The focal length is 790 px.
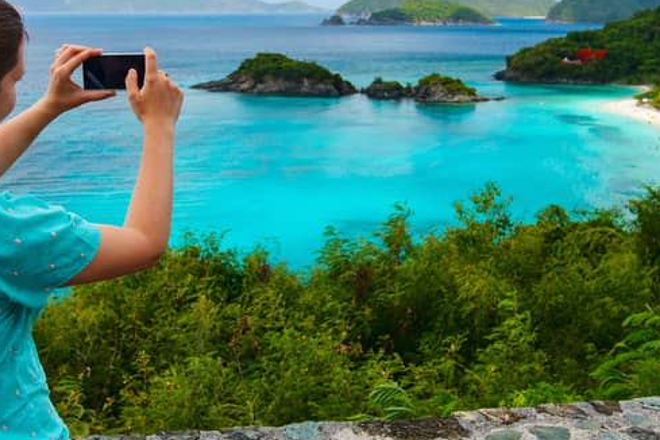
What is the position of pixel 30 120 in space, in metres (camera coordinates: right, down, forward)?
(-0.69, -0.23, 1.76)

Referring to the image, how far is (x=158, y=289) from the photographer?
7684 millimetres

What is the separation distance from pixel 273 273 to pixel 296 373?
442cm

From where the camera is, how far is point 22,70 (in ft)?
4.30

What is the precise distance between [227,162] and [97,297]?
33.1 meters

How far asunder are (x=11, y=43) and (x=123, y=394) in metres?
4.13

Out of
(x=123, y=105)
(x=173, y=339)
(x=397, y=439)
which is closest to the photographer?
(x=397, y=439)

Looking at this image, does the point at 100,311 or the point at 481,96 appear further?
the point at 481,96

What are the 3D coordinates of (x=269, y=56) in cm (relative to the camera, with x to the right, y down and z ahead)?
(-549, -1462, 6984)

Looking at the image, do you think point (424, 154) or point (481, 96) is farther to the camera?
point (481, 96)

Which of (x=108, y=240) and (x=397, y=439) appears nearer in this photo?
(x=108, y=240)

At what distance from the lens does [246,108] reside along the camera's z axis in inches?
2412

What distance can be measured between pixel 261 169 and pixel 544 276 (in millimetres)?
30433

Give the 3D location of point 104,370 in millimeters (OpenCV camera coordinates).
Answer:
(-1762, 1170, 6115)

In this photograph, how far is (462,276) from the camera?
27.7 feet

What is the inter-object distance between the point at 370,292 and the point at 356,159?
112ft

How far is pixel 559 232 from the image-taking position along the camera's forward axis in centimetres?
1213

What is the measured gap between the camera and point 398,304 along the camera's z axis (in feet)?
26.4

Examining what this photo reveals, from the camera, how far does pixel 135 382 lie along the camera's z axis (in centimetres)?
570

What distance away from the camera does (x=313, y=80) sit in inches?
2697

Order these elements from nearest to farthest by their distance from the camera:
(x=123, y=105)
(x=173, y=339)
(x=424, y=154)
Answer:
(x=173, y=339) < (x=424, y=154) < (x=123, y=105)

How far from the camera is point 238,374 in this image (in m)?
5.70

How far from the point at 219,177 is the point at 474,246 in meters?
26.8
